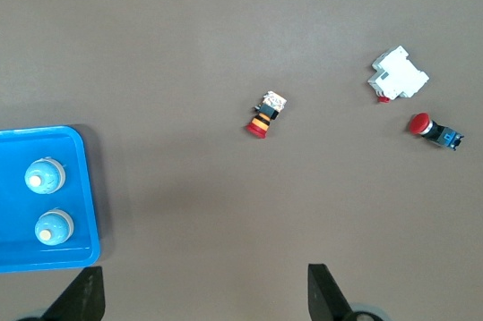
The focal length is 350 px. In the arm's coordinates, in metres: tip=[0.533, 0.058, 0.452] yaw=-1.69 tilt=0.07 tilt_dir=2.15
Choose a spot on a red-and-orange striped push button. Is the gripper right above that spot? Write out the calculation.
Red-and-orange striped push button: at (263, 114)
Going straight down, the gripper lands at: (233, 137)
Offset right in the image ≈ 0.051 m
Offset up in the image ≈ 0.042 m
Image right, in the arm's axes = (cos(yaw), sin(yaw)) = (cos(-1.69), sin(-1.69)) = (-0.119, -0.993)
Image up, in the arm's axes = (-sin(yaw), cos(yaw)) = (0.993, -0.119)
Move = offset right · image right + offset up · image up = 0.051 · (-0.119, -0.993) + 0.042 · (0.993, -0.119) = (0.036, -0.056) m
New position = tip + move = (0.533, 0.058) + (0.036, -0.056) = (0.569, 0.002) m
Length of the move = √(0.036² + (-0.056)²) = 0.067 m
Lined up (within 0.02 m)? 0.067 ≥ 0.02, so no
